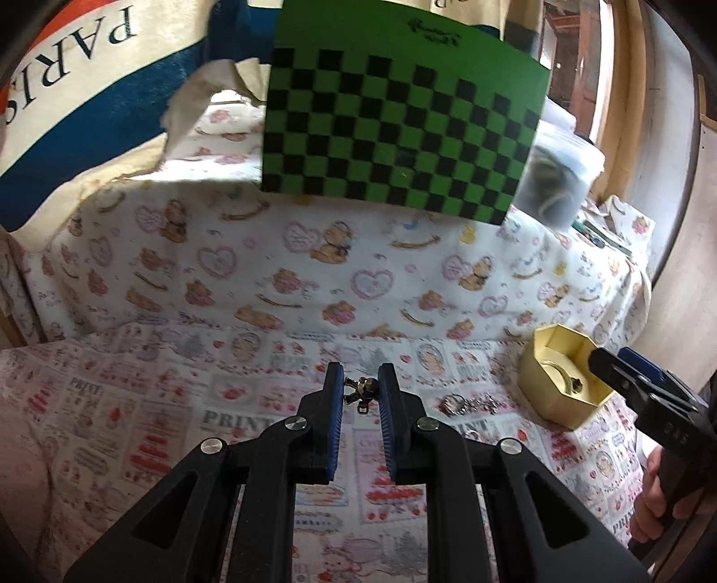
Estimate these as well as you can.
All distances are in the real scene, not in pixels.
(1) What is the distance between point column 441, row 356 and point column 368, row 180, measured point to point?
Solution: Approx. 0.186 m
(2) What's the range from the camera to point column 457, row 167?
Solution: Approx. 0.153 m
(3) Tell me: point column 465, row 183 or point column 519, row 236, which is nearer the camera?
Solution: Point column 465, row 183
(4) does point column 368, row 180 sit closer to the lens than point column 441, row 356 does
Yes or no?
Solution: Yes
